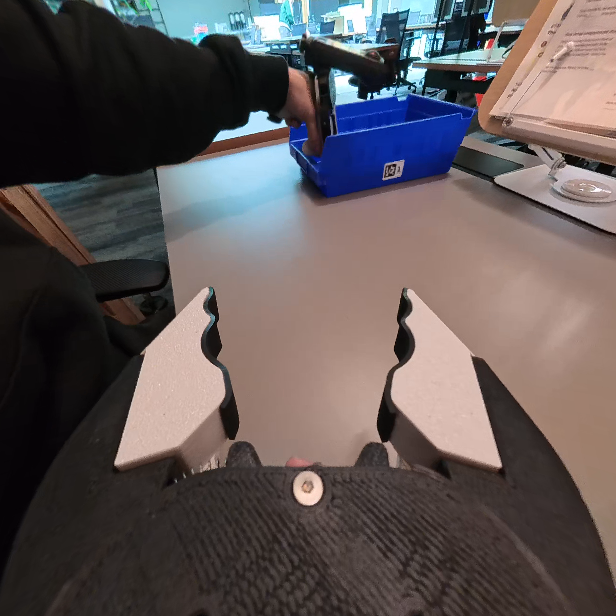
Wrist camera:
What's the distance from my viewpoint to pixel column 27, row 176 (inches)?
I'd say 11.4 inches.

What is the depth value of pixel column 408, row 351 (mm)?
Its depth is about 93 millimeters.

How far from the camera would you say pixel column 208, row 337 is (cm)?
Estimated at 9.6 centimeters.

